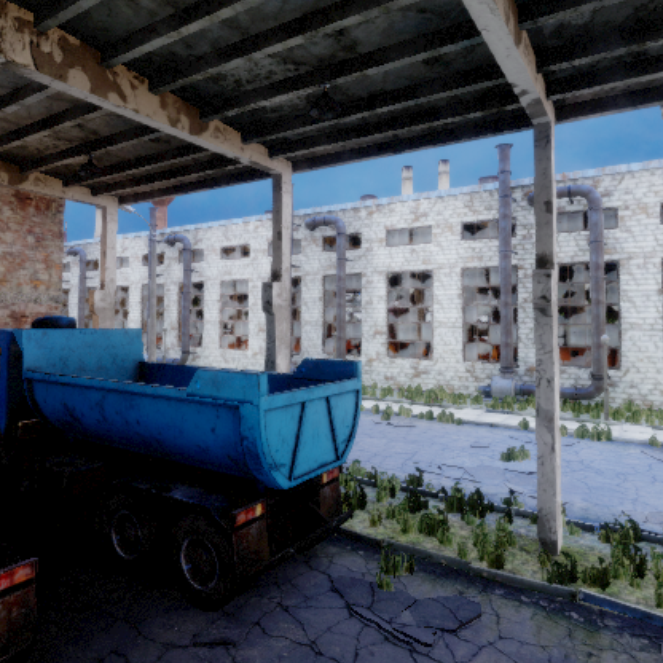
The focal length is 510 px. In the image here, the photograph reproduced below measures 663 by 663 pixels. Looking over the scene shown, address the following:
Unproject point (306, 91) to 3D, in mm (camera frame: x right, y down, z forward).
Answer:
(-444, -4227, 8630)

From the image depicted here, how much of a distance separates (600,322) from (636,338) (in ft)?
6.48

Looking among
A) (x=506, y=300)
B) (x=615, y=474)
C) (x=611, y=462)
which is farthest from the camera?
(x=506, y=300)

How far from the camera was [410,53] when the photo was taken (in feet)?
24.8

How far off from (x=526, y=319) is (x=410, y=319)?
22.8 meters

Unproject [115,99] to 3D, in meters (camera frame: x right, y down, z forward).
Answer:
(-3.66, -3.94, 8.13)

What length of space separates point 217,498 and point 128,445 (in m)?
2.47

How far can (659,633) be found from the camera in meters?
7.15

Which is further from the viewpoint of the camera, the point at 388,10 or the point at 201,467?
the point at 201,467

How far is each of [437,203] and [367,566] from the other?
78.5 feet

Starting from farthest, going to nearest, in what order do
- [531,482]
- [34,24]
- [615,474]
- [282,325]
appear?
[615,474], [531,482], [282,325], [34,24]

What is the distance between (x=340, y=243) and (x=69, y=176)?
1858cm

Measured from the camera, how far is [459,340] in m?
28.7

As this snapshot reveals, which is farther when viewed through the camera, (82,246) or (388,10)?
(82,246)

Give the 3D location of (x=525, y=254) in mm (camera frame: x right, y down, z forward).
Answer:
(9918, -4106, 26823)

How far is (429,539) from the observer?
32.0ft

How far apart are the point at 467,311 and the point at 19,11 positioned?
4346cm

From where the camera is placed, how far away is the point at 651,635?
7.11m

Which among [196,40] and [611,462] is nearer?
[196,40]

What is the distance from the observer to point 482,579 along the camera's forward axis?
837 cm

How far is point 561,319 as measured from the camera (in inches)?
2711

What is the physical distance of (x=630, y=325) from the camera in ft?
80.9

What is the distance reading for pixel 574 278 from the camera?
4158cm
